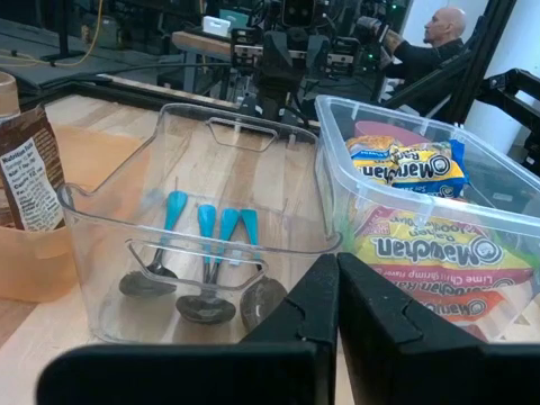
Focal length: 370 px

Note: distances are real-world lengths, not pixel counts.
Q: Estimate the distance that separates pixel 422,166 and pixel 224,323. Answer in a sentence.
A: As the crow flies, pixel 422,166 to pixel 224,323 is 213 millimeters.
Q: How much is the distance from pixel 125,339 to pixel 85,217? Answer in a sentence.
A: A string stretched from pixel 125,339 to pixel 85,217 would measure 104 millimeters.
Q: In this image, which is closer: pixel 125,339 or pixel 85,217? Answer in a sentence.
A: Of pixel 125,339 and pixel 85,217, the camera is closer to pixel 85,217.
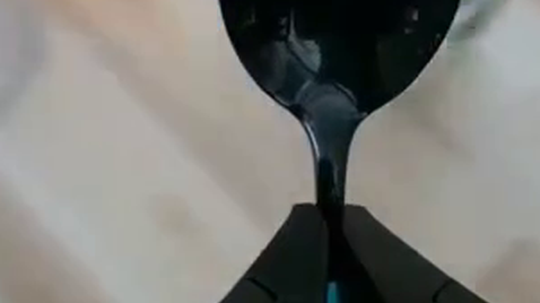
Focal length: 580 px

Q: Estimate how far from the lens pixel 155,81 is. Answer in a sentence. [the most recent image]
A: Measured from the camera, pixel 155,81 is 248 millimeters away.
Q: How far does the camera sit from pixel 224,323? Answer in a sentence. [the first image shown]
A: The estimated depth of pixel 224,323 from the camera is 252 millimeters.
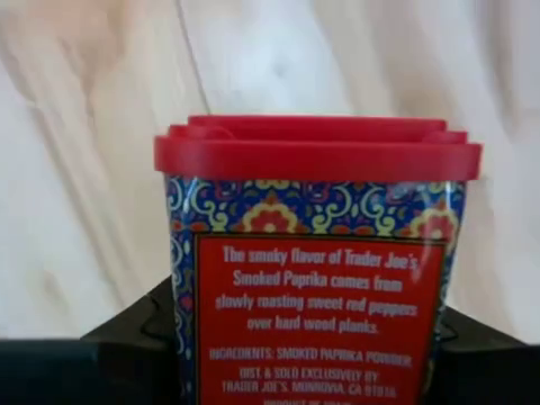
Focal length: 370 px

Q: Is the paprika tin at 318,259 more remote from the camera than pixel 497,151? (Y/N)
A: N
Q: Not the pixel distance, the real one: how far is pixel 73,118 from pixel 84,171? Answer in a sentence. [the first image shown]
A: As the crow flies, pixel 73,118 to pixel 84,171 is 237 millimeters.
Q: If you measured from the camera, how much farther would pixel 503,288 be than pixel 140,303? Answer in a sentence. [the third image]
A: Along the depth axis, pixel 503,288 lies beyond pixel 140,303 by 122 millimeters.
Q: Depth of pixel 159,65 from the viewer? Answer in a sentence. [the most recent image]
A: The depth of pixel 159,65 is 156 millimeters.
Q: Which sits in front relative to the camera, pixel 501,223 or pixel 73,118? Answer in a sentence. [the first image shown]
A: Out of pixel 501,223 and pixel 73,118, closest to the camera is pixel 501,223.
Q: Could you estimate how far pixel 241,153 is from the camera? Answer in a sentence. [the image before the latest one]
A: From where the picture was taken, pixel 241,153 is about 239 millimeters away.
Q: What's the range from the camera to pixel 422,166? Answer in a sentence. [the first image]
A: Looking through the camera, pixel 422,166 is about 315 millimeters away.
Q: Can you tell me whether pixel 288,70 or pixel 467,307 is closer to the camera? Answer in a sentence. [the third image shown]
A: In the comparison between pixel 288,70 and pixel 467,307, the closer to the camera is pixel 288,70.
